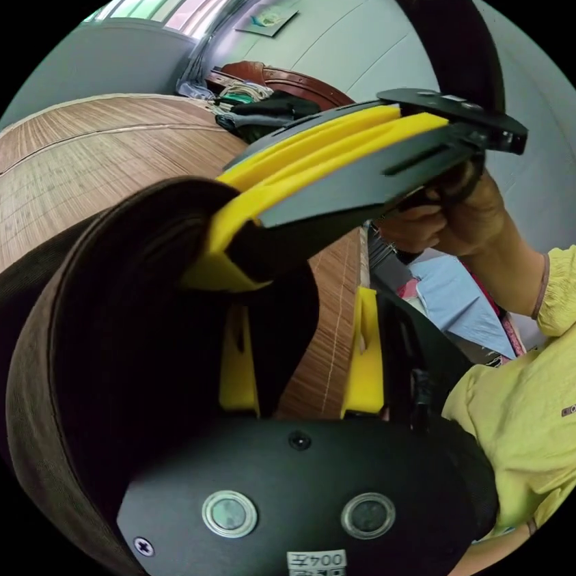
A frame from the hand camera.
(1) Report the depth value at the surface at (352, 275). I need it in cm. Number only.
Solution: 45.5
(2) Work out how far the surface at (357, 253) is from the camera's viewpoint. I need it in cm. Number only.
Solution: 57.5
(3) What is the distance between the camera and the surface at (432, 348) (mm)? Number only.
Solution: 379
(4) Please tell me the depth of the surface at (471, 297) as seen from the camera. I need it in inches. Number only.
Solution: 33.2
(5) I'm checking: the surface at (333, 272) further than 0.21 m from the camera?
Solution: yes
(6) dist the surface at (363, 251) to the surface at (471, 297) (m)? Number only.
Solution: 0.908
